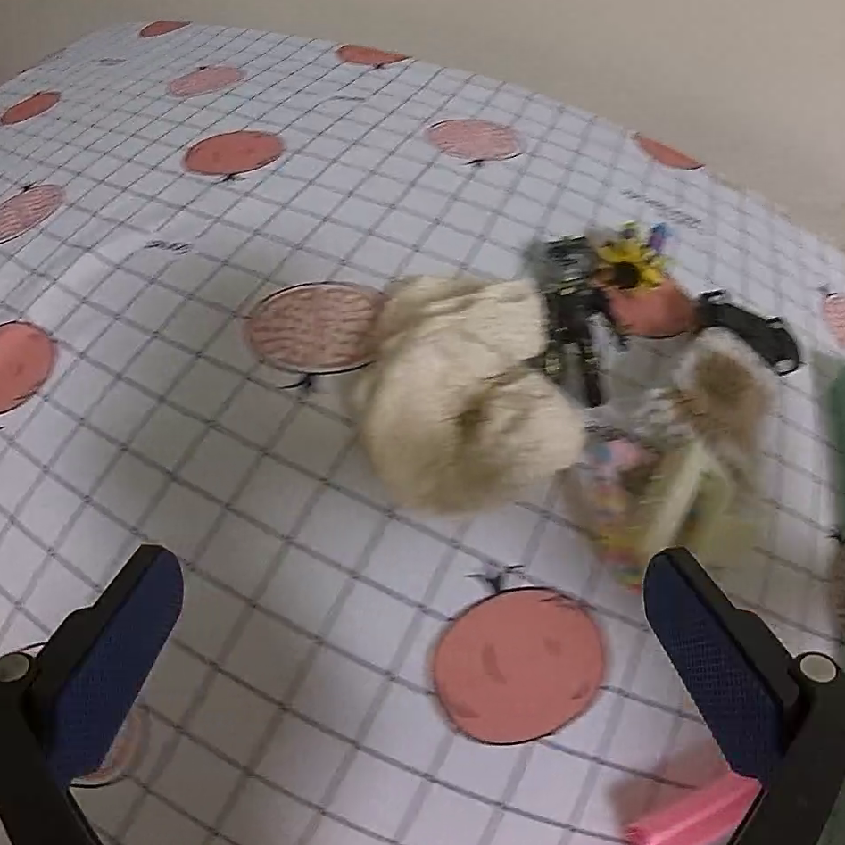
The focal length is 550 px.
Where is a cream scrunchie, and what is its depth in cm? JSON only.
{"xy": [464, 427], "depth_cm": 20.1}
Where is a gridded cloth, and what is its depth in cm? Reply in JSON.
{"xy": [12, 375], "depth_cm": 23.2}
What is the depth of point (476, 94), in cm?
41.7
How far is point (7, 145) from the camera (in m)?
0.35
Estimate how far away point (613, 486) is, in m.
0.20
